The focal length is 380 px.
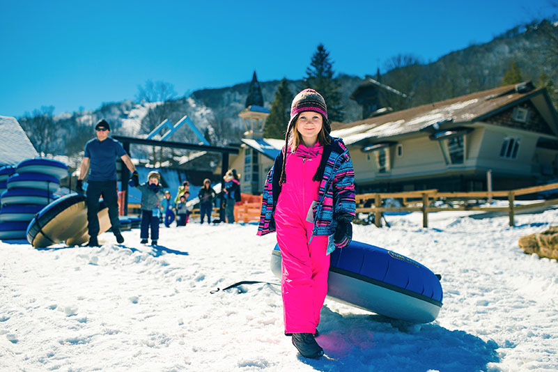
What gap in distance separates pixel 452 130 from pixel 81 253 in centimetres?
2104

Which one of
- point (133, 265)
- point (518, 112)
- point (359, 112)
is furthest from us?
point (359, 112)

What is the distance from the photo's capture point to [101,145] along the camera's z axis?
6.86 metres

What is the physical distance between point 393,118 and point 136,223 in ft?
70.8

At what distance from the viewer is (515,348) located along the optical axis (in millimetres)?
3016

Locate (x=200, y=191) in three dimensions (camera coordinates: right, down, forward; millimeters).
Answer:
(-3029, 203, 14820)

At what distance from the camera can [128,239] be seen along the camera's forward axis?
29.1ft

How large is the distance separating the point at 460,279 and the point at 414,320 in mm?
2903

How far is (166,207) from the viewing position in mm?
17172

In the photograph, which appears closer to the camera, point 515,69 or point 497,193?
point 497,193

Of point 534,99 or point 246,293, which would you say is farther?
point 534,99

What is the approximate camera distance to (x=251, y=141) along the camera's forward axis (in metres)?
32.6

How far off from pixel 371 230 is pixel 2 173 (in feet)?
35.1

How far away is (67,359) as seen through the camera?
95.1 inches

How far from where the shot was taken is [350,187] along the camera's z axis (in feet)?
9.66

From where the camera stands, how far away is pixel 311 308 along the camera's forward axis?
2816 millimetres

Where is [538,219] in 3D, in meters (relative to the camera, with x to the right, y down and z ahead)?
(9.21, 1.20, 13.57)

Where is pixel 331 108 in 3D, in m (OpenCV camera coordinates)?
(6.28, -9.34, 45.88)

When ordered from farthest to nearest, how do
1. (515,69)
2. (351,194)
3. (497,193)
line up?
(515,69)
(497,193)
(351,194)

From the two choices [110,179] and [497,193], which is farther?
[497,193]

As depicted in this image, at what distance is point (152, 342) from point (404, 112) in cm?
3004

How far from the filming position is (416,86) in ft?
169

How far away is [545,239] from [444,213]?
397 inches
